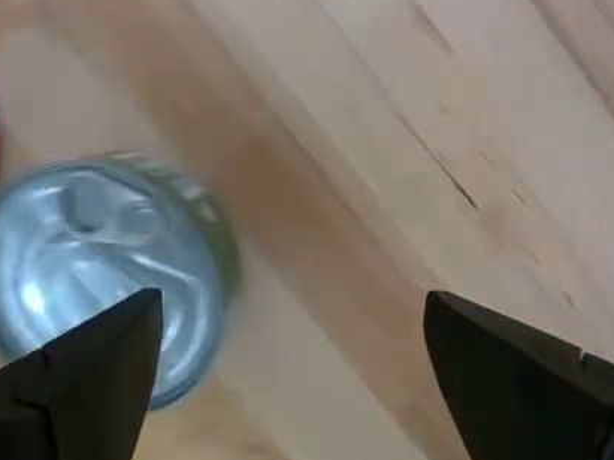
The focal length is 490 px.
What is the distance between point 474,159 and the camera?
156 mm

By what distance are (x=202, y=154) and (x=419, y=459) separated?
13.6 cm

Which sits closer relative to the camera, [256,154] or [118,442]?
[118,442]

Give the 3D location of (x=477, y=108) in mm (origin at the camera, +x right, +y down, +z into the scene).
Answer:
(51, -37, 153)

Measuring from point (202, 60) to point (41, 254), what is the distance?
8.0 centimetres

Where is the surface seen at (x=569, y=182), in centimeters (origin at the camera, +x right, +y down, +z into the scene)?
(7.9, -1.4, 15.6)

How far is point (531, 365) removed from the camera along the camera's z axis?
0.251ft

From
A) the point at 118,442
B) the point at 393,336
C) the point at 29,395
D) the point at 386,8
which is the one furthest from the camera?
the point at 393,336

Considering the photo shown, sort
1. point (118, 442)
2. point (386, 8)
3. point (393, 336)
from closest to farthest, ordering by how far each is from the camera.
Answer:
point (118, 442) → point (386, 8) → point (393, 336)

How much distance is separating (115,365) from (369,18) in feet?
0.402

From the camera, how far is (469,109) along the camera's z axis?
0.501 ft

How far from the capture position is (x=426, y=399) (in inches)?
7.01

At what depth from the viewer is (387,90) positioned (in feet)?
0.502

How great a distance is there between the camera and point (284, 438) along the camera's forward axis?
0.614ft

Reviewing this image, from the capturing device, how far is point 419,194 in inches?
6.31

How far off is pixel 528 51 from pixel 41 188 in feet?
0.484

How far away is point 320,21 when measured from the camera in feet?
0.489

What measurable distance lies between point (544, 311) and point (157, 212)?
127 millimetres

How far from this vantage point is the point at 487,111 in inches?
6.01

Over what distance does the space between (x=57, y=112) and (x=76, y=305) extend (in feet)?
0.231

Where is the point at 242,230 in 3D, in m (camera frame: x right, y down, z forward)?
(-0.023, 0.000, 0.167)

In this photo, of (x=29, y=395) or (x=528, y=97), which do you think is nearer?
(x=29, y=395)

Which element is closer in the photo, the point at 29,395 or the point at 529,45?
the point at 29,395
